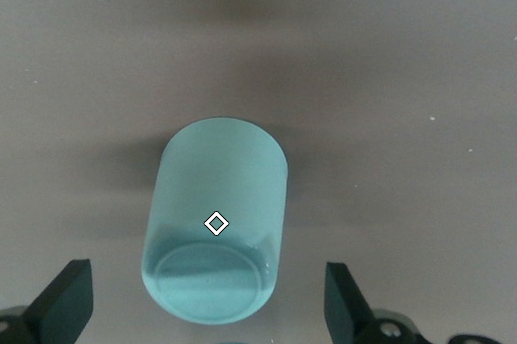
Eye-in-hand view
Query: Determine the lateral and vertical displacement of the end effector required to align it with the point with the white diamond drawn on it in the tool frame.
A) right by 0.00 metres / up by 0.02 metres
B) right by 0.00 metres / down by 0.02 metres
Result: A)
